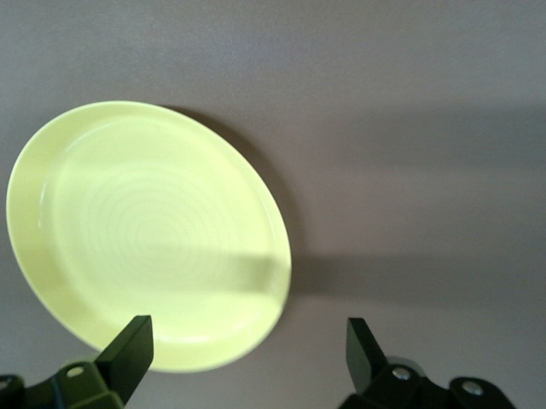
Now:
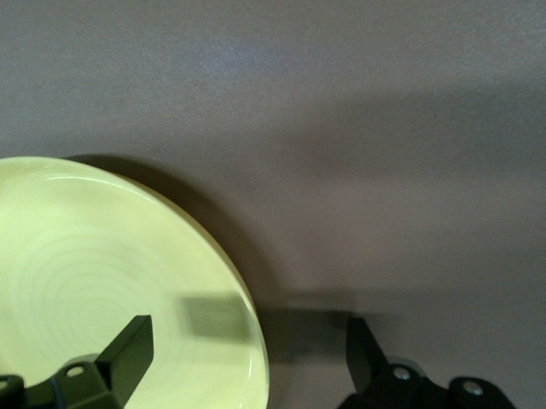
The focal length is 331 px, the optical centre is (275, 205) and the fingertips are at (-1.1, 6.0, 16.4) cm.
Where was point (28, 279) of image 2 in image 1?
[99, 199]
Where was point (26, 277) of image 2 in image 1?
[98, 197]
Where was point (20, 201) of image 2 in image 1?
[103, 138]
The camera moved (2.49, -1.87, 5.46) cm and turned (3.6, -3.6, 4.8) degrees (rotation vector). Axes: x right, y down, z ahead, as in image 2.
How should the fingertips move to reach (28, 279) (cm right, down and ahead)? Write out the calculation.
Match in image 1: (99, 199)
Lens distortion: small
Corrected for the turn = (99, 199) rotated by (-3.6, 3.6, -4.8) degrees = (125, 233)
Disparity in x = 125 - 28 = 97 px
Pixels from centre = 125 - 275 = -150 px
Depth = (focal length · move right - pixels from centre · move ahead) / disparity = (331 · 2.49 - (-150) · 5.46) / 97 = (824.19 - (-819)) / 97 = 1643.19 / 97 = 16.9 cm
Right of the camera ≈ -12.8 cm
Down from the camera ≈ 3.8 cm
From the fingertips = (right, down, depth) - fingertips = (-12.8, 3.8, 16.9) - (-1.1, 6.0, 16.4) = (-11.7, -2.2, 0.5) cm
Would closing now pinch that exact spot? no
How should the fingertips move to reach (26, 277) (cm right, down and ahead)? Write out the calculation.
Match in image 1: (98, 197)
Lens distortion: small
Corrected for the turn = (98, 197) rotated by (-3.6, 3.6, -4.8) degrees = (124, 231)
Disparity in x = 124 - 26 = 98 px
Pixels from centre = 124 - 275 = -151 px
Depth = (focal length · move right - pixels from centre · move ahead) / disparity = (331 · 2.49 - (-151) · 5.46) / 98 = (824.19 - (-824.46)) / 98 = 1648.65 / 98 = 16.8 cm
Right of the camera ≈ -12.8 cm
Down from the camera ≈ 3.7 cm
From the fingertips = (right, down, depth) - fingertips = (-12.8, 3.7, 16.8) - (-1.1, 6.0, 16.4) = (-11.7, -2.3, 0.4) cm
Would closing now pinch that exact spot? no
